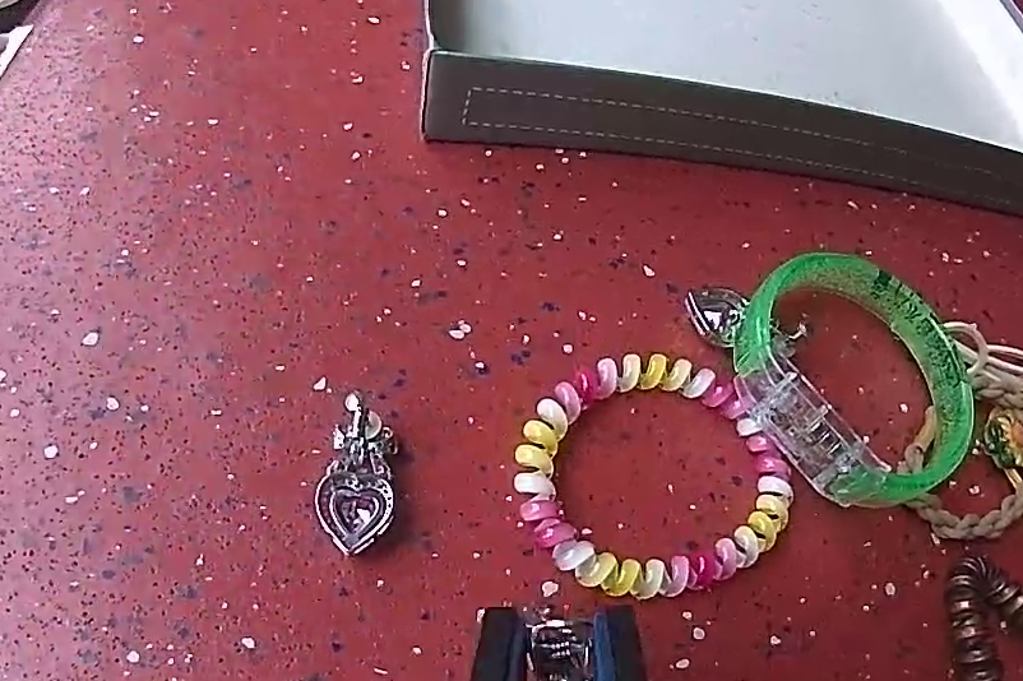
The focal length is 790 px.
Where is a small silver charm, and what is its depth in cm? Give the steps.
Position in the image: (357, 491)
Opposite edges: (340, 550), (380, 419)
Span in the image = √((380 - 340)² + (550 - 419)²) = 137 px
Actual span ≈ 3.2 cm
Depth = focal length · actual span / span in the image = 790 · 3.2 / 137 = 18.5 cm
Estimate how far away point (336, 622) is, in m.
0.166
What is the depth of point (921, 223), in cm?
26.7
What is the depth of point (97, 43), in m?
0.218
